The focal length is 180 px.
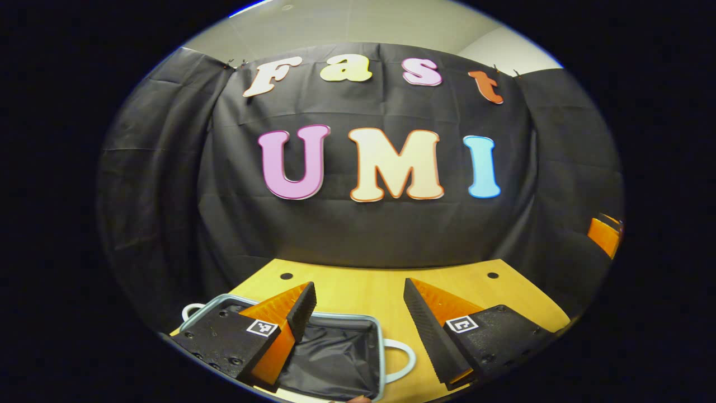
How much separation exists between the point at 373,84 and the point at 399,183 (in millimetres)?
491

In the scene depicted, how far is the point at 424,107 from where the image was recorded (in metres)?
0.593

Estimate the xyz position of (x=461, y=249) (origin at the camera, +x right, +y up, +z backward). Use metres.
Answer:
(0.453, -0.226, -0.656)

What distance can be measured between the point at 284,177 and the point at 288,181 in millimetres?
27

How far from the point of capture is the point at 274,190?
68.0 cm

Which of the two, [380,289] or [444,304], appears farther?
[380,289]

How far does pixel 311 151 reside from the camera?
638 millimetres

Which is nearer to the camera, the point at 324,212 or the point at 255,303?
the point at 255,303

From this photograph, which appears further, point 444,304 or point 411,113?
point 411,113

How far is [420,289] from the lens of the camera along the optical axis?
0.117 metres

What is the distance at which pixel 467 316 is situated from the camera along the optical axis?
6.3cm

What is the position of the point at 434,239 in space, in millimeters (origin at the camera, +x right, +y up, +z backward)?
(310, -163, -658)

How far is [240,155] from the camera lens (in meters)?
0.669

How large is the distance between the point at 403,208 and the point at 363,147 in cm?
29.2

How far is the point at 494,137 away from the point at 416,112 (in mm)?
361

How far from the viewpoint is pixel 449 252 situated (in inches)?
26.12

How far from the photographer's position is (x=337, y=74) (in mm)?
602

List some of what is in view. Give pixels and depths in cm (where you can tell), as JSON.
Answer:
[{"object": "white handle", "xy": [404, 359]}, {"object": "suitcase", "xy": [335, 359]}, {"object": "yellow wooden table", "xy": [386, 291], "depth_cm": 56.0}]
